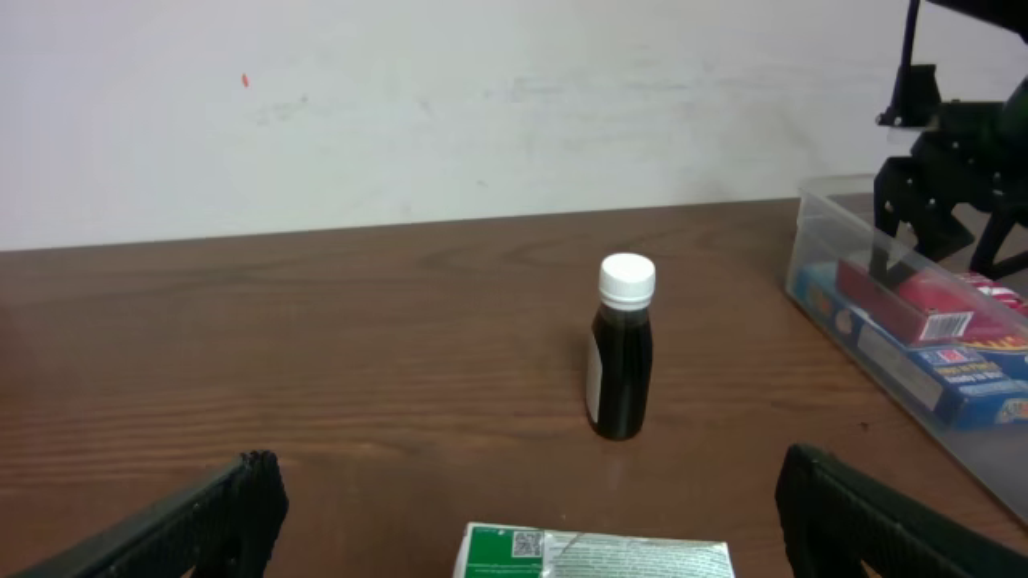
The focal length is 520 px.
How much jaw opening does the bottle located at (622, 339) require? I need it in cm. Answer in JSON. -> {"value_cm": 3.4}
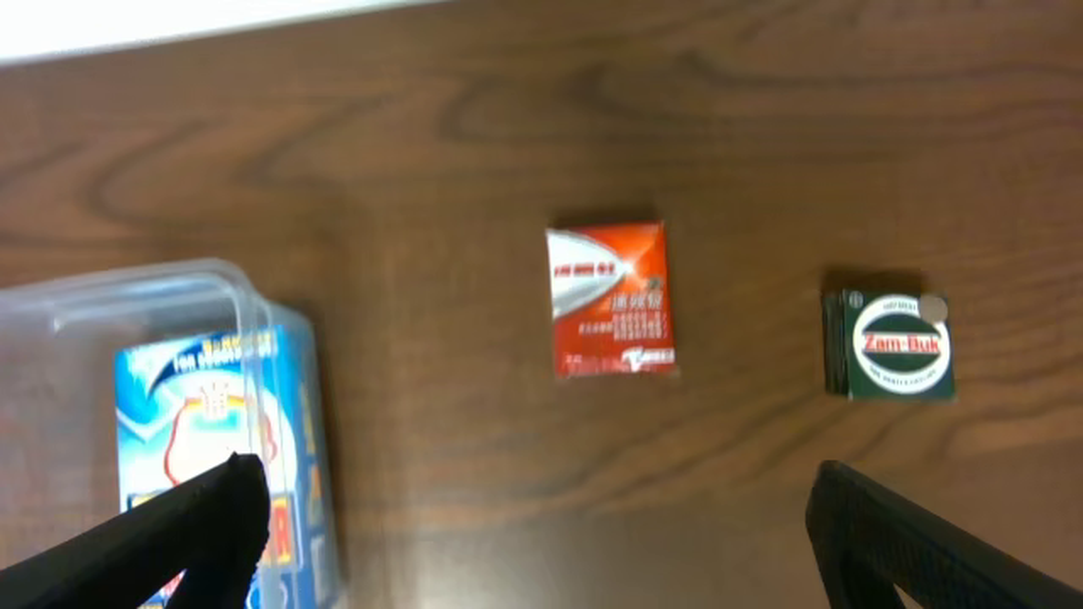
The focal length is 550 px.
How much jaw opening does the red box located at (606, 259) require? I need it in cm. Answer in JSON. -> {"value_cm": 6.8}
